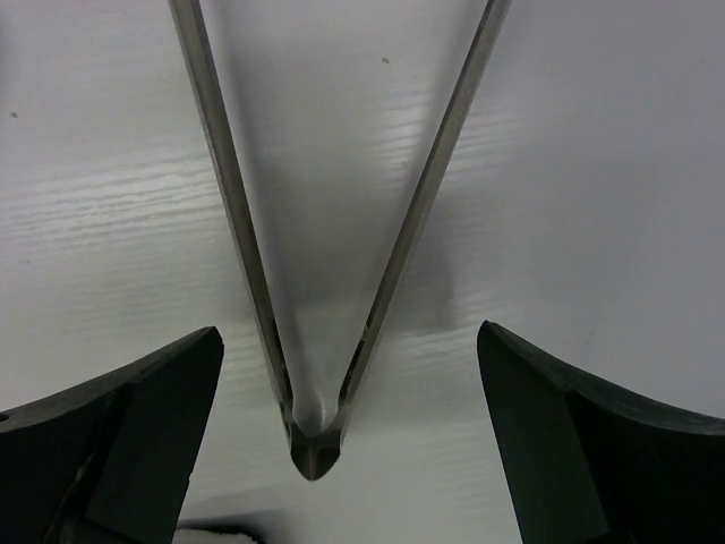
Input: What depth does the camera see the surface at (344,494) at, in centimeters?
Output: 19.7 cm
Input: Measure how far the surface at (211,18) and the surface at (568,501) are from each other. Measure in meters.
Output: 0.163 m
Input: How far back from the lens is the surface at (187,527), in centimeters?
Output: 19.5 cm
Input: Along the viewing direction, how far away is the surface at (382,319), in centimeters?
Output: 17.4 cm
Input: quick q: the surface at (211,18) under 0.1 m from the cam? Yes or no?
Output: No
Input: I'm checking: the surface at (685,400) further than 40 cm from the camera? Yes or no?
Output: No
